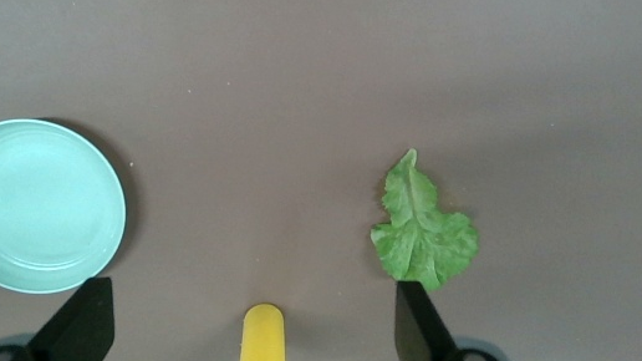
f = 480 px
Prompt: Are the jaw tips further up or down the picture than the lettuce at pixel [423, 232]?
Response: Down.

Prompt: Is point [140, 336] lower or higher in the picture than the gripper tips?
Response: Lower.

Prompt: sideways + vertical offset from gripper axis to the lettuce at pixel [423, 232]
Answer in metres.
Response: Right 0.168 metres, then down 0.118 metres.

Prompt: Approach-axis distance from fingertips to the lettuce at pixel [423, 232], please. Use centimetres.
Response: 37.8 centimetres.

